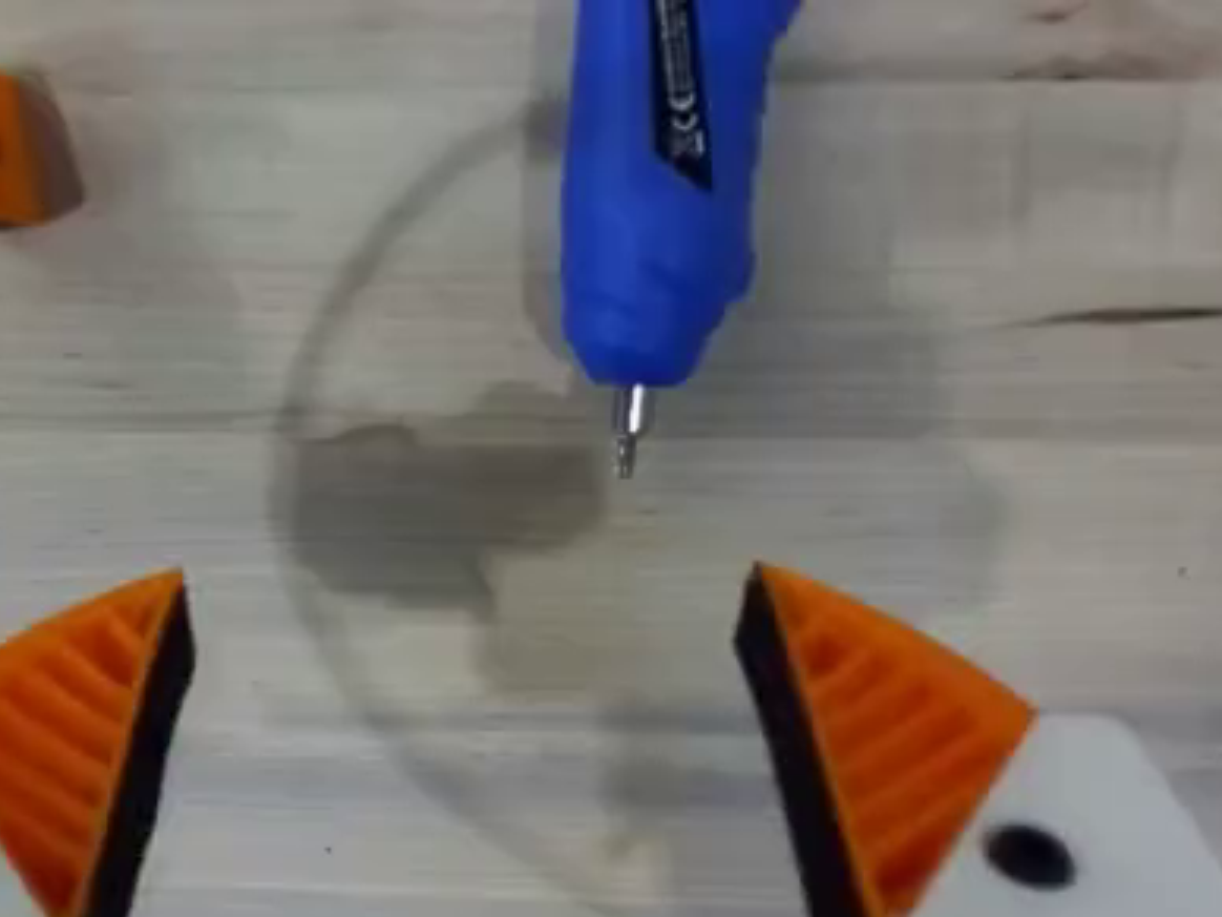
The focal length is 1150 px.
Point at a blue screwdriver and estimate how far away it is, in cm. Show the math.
Pixel: (669, 83)
Edge pixels: (561, 222), (752, 244)
Apparent size = √((752 - 561)² + (244 - 222)²) = 192 px
Real size ≈ 4.6 cm
Depth = focal length × real size / apparent size = 1150 × 4.6 / 192 = 27.6 cm
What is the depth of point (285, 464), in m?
0.330
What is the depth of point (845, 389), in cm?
31.5
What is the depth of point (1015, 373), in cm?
31.1
